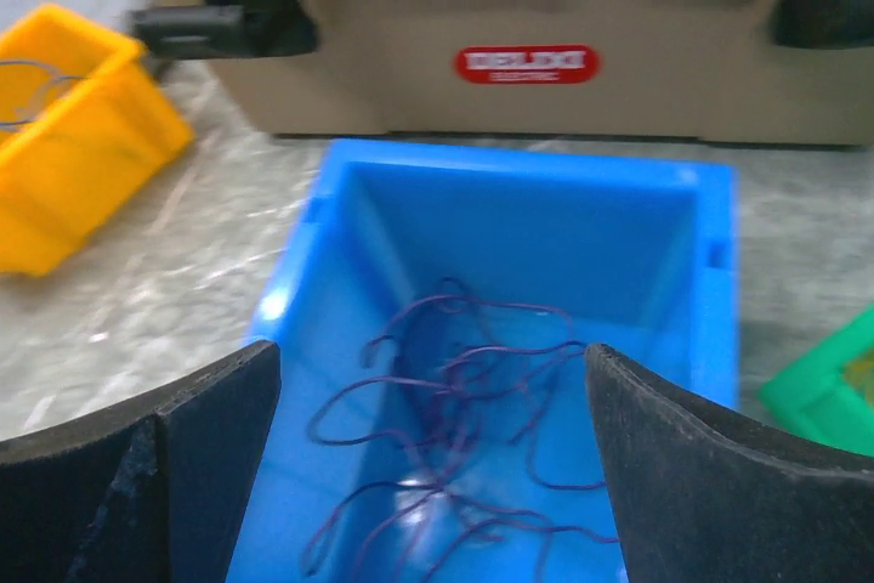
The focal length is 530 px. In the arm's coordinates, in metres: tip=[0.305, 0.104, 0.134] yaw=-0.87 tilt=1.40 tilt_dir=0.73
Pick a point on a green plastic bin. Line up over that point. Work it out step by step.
Green plastic bin: at (821, 407)
Where the gripper would land: (483, 453)
Error right in the image: about 0.139 m
Error up in the image: about 0.005 m
Image right, in the arm's axes = (cos(yaw), sin(yaw)) = (cos(-0.87), sin(-0.87)) = (0.645, -0.764)
Image up, in the arm's axes = (-sin(yaw), cos(yaw)) = (0.764, 0.645)
Move = error right * image right + error up * image up = 0.139 * (0.645, -0.764) + 0.005 * (0.764, 0.645) = (0.093, -0.103) m
Goal = tip + move = (0.305, 0.104) + (0.093, -0.103) = (0.398, 0.001) m
Length of the move = sqrt(0.093^2 + (-0.103)^2) = 0.139 m
Lined up to begin with (within 0.02 m)? 0.139 >= 0.02, so no
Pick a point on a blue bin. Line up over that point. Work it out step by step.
Blue bin: at (592, 236)
Where the gripper would land: (483, 453)
Error right in the image: about 0.055 m
Error up in the image: about 0.065 m
Image right, in the arm's axes = (cos(yaw), sin(yaw)) = (cos(-0.87), sin(-0.87)) = (0.645, -0.764)
Image up, in the arm's axes = (-sin(yaw), cos(yaw)) = (0.764, 0.645)
Move = error right * image right + error up * image up = 0.055 * (0.645, -0.764) + 0.065 * (0.764, 0.645) = (0.085, 0.000) m
Goal = tip + move = (0.305, 0.104) + (0.085, 0.000) = (0.390, 0.104) m
Length of the move = sqrt(0.085^2 + 0.000^2) = 0.085 m
Lined up to begin with (within 0.02 m)? 0.085 >= 0.02, so no
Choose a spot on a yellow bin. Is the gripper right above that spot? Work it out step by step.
Yellow bin: at (30, 181)
Where the gripper would land: (483, 453)
Error right in the image: about -0.266 m
Error up in the image: about 0.158 m
Image right, in the arm's axes = (cos(yaw), sin(yaw)) = (cos(-0.87), sin(-0.87)) = (0.645, -0.764)
Image up, in the arm's axes = (-sin(yaw), cos(yaw)) = (0.764, 0.645)
Move = error right * image right + error up * image up = -0.266 * (0.645, -0.764) + 0.158 * (0.764, 0.645) = (-0.051, 0.305) m
Goal = tip + move = (0.305, 0.104) + (-0.051, 0.305) = (0.254, 0.409) m
Length of the move = sqrt((-0.051)^2 + 0.305^2) = 0.309 m
Lined up (within 0.02 m)? 0.309 >= 0.02, so no
